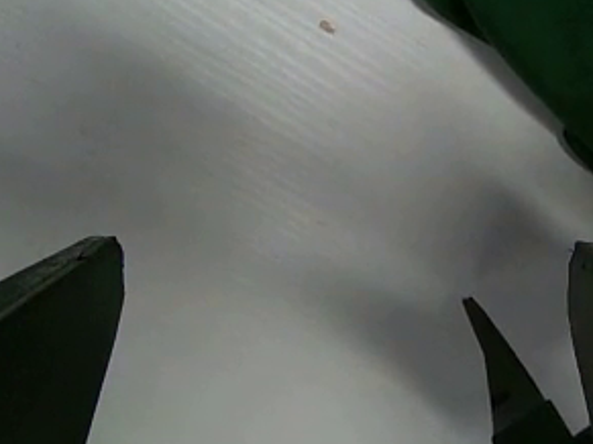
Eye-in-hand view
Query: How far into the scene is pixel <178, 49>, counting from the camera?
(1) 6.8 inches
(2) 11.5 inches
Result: (2)
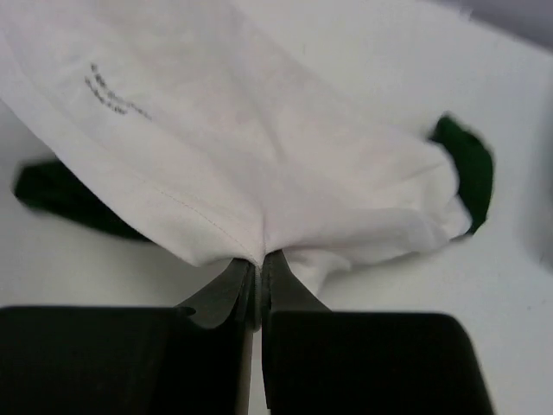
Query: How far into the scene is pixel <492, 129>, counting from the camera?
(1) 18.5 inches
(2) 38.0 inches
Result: (1)
